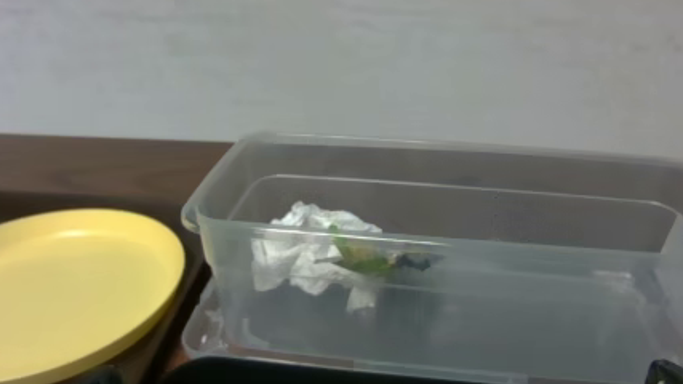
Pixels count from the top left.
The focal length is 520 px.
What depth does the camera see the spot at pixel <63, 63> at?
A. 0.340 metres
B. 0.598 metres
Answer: B.
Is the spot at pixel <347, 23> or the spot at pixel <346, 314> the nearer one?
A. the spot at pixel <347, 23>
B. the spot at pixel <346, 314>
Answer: B.
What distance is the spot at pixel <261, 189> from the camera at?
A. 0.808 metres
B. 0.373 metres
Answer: B.
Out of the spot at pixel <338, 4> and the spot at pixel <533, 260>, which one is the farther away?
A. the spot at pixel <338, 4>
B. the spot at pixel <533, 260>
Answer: A.
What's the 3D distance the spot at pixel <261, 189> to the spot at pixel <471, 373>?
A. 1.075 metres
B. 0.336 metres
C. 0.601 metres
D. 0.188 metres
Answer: D.
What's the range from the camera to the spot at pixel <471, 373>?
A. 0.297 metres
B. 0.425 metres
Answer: A.
